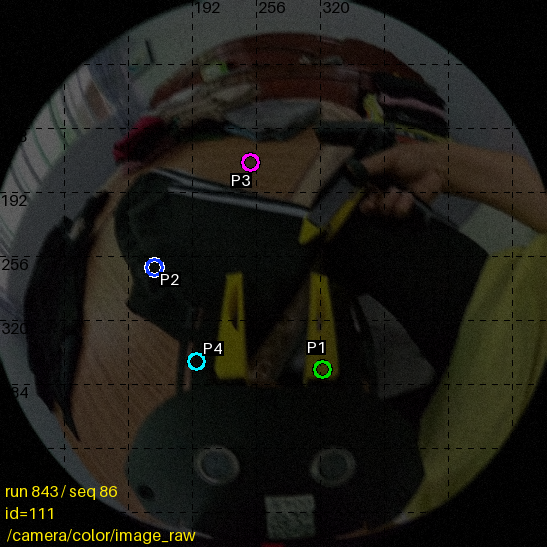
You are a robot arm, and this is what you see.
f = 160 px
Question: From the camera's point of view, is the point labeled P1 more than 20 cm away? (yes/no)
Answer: No

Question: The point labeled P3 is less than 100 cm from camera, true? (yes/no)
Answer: Yes

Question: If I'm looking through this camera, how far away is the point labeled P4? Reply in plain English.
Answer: Approximately 6.4 cm.

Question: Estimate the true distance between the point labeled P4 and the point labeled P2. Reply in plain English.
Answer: ~30.6 cm

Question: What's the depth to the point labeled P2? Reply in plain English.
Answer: Its depth is about 27.6 cm.

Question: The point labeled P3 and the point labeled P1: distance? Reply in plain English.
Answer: Close to 58.1 cm.

